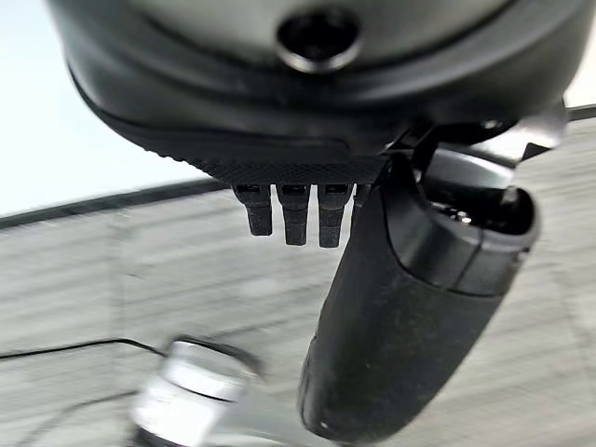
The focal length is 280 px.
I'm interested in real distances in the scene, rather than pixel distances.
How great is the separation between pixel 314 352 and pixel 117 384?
68.1cm

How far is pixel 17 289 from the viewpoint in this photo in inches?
24.31

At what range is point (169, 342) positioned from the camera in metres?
0.596

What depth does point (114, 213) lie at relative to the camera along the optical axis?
26.12 inches

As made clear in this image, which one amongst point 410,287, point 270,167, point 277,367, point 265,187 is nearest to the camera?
point 410,287

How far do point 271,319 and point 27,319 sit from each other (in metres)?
0.526

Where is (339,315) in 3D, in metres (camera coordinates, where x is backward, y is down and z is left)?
(-0.071, 0.020, -0.007)

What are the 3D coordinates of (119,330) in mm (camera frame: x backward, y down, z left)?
(-602, 204, 408)

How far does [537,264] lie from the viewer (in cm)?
66.3

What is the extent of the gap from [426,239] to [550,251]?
2.714 ft

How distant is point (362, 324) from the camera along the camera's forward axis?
6.6 cm

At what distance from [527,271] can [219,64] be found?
2.664 feet

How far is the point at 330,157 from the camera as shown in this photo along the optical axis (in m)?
0.063

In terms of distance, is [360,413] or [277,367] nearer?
[360,413]

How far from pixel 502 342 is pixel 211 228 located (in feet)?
2.303

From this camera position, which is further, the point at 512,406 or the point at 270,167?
the point at 512,406

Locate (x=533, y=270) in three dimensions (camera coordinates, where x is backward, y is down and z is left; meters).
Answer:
(-0.660, 0.084, -0.520)

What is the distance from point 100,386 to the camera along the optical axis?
0.570m

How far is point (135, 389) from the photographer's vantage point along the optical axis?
1.864 ft

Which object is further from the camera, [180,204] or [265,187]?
[180,204]

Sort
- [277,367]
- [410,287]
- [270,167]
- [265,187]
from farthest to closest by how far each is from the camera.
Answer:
[277,367], [265,187], [270,167], [410,287]

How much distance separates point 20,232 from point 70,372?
346mm

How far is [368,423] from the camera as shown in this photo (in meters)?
0.079
